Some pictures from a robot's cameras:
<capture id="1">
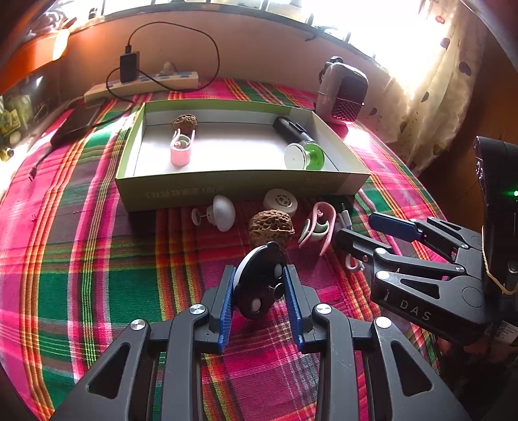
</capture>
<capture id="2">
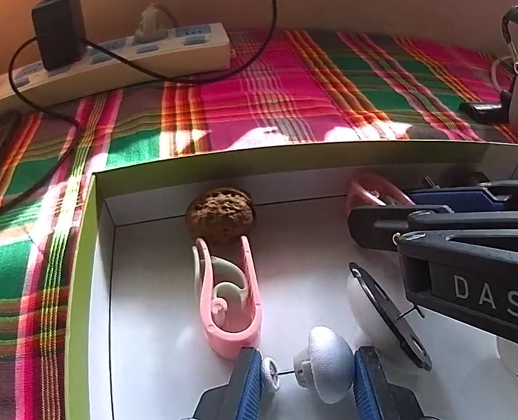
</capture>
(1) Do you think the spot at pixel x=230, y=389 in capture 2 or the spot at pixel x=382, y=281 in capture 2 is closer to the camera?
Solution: The spot at pixel x=230, y=389 in capture 2
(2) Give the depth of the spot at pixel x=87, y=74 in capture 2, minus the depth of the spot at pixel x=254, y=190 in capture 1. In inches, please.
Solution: 4.4 inches
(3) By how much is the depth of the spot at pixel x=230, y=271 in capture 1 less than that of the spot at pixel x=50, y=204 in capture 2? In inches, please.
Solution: 3.2 inches
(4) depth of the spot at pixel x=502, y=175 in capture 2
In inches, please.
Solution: Approximately 7.5 inches
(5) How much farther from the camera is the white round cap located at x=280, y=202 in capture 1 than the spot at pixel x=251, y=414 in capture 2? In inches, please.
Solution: 2.5 inches
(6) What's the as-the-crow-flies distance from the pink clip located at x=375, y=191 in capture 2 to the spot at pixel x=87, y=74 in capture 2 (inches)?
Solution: Approximately 9.9 inches
